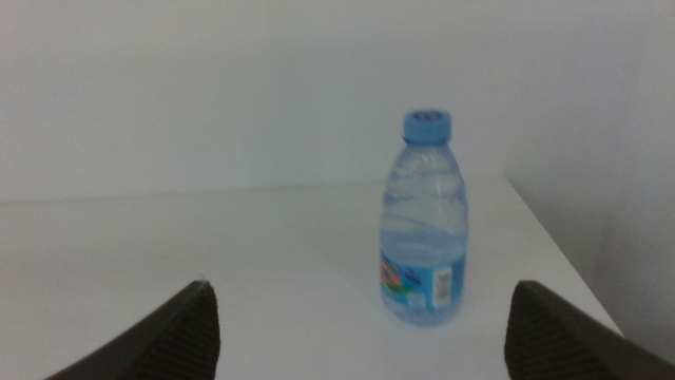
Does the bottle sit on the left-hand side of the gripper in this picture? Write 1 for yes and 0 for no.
0
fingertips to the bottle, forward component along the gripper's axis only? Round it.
20 cm
